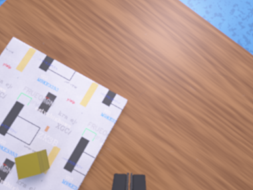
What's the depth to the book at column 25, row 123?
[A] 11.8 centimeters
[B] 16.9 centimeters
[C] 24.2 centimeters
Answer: B
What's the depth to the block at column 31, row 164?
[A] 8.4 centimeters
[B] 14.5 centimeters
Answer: B
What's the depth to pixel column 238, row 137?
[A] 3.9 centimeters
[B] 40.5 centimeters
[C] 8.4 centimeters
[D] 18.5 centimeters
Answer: D
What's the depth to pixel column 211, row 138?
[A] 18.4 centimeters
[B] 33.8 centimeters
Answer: A
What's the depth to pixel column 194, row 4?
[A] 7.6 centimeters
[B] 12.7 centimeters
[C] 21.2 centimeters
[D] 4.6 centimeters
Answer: C
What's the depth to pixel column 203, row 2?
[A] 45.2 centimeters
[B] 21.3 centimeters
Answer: B
